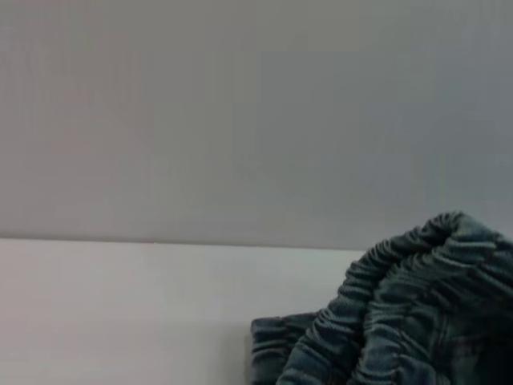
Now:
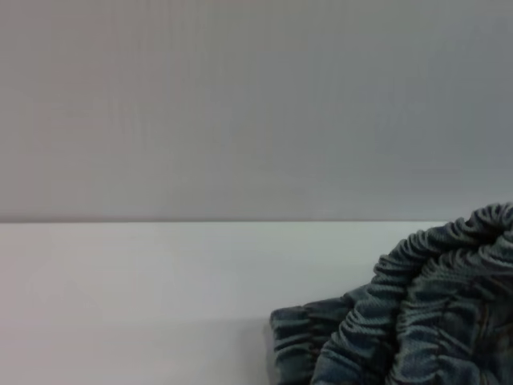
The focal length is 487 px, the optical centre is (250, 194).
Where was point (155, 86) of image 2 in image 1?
[161, 119]
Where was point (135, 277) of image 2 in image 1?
[133, 294]
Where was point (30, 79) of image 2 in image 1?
[47, 108]
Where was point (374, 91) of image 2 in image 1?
[359, 133]
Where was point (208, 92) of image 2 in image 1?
[209, 127]
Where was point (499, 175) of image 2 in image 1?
[472, 214]
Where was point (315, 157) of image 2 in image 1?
[304, 190]
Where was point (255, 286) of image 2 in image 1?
[244, 307]
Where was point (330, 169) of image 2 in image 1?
[318, 202]
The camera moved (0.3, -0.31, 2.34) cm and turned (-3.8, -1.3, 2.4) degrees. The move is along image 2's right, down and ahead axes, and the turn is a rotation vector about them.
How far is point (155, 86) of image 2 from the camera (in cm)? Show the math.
Match in image 1: (161, 119)
Lens distortion: small
Corrected for the turn = (161, 119) rotated by (3.8, 1.3, -2.4) degrees = (168, 90)
Shift in x = 168 − 155 = 13 px
Pixels from centre = 168 − 250 = -82 px
Depth = (focal length × move right − pixels from centre × move ahead) / shift = (487 × 0.3 − (-82) × 2.34) / 13 = (146.1 − (-191.88)) / 13 = 337.98 / 13 = 26.0 cm
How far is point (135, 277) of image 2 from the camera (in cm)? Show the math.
Match in image 1: (133, 294)
Lens distortion: small
Corrected for the turn = (133, 294) rotated by (3.8, 1.3, -2.4) degrees = (149, 265)
Shift in x = 149 − 135 = 14 px
Pixels from centre = 149 − 250 = -101 px
Depth = (focal length × move right − pixels from centre × move ahead) / shift = (487 × 0.3 − (-101) × 2.34) / 14 = (146.1 − (-236.34)) / 14 = 382.44 / 14 = 27.3 cm
